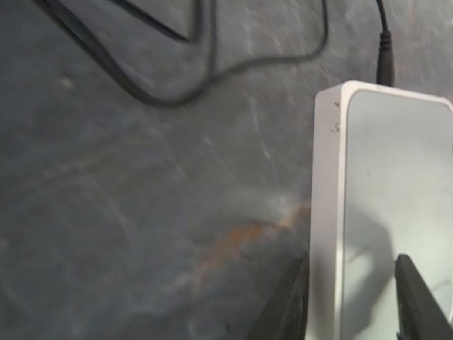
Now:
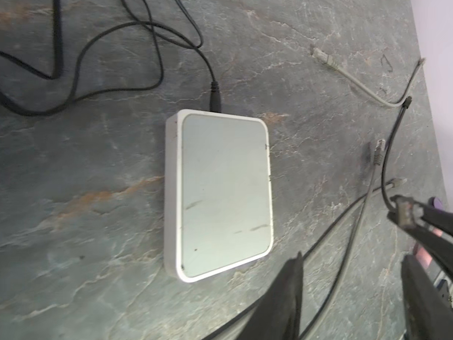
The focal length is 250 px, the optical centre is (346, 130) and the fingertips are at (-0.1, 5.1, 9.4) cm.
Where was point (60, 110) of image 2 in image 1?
[197, 95]
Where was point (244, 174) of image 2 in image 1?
[425, 193]
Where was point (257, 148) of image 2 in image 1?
[442, 150]
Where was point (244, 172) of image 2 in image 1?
[425, 192]
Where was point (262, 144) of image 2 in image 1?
[449, 143]
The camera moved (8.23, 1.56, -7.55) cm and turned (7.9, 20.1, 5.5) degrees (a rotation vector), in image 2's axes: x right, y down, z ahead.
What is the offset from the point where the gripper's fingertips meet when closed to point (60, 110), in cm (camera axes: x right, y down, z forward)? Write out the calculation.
In image 1: (197, 95)
Lens distortion: small
Corrected for the turn = (197, 95) rotated by (-7.9, -20.1, -5.5) degrees = (38, 148)
Disparity in y = 148 − 110 = 38 px
Pixels from centre = 148 − 130 = 18 px
Depth = (focal length × move down − pixels from centre × move ahead) ÷ disparity = (250 × 1.56 − 18 × (-7.55)) ÷ 38 = (390 − (-135.9)) ÷ 38 = 525.9 ÷ 38 = 13.8 cm
Right of the camera = (x − centre x) × depth ÷ focal length = (60 − 346) × 13.8 ÷ 250 = -15.8 cm
Down from the camera = (y − centre y) × depth ÷ focal length = (110 − 130) × 13.8 ÷ 250 = -1.1 cm
From the fingertips = (right, down, depth) − fingertips = (-15.8, -1.1, 13.8) − (-0.1, 5.1, 9.4) = (-15.7, -6.2, 4.4) cm
Between the fingers? no
